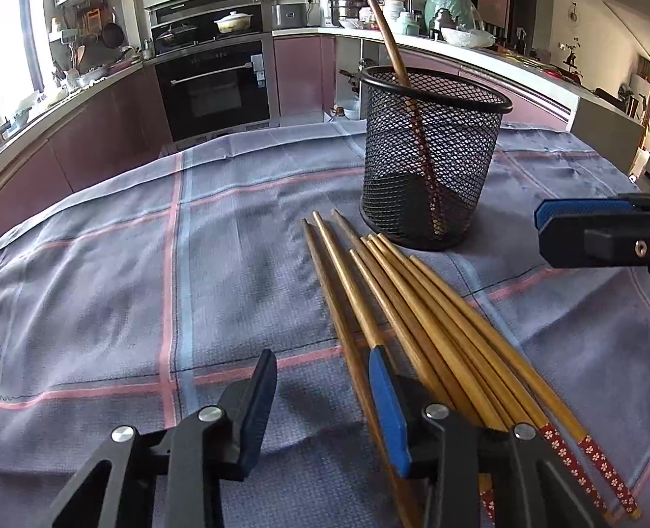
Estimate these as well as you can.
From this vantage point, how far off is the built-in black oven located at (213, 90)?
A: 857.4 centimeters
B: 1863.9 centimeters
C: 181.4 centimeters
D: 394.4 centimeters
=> C
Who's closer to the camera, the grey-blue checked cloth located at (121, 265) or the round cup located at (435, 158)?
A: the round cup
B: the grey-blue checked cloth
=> A
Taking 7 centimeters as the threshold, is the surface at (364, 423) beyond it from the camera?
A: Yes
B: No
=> A
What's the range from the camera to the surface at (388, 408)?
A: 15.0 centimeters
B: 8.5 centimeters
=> B
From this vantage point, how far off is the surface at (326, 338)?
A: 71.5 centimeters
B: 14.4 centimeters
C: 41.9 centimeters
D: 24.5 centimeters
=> B
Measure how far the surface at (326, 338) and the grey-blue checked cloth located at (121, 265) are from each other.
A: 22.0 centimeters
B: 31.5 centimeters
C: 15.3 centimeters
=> C
